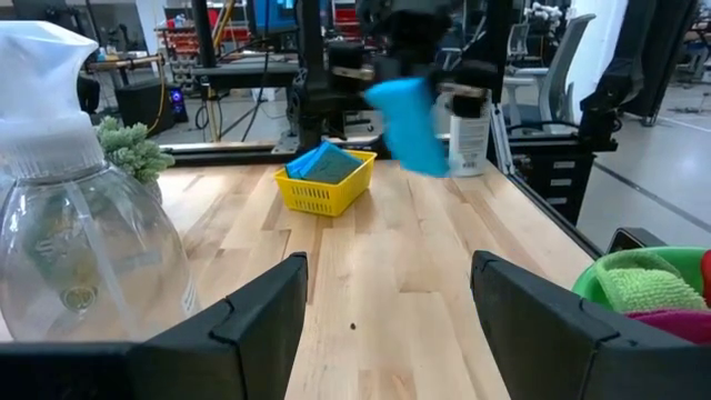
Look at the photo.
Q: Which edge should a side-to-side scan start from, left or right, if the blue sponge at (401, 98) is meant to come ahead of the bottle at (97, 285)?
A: right
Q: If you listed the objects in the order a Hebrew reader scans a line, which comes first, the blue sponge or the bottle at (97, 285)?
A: the blue sponge
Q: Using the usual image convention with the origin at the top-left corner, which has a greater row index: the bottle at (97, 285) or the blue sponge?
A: the bottle
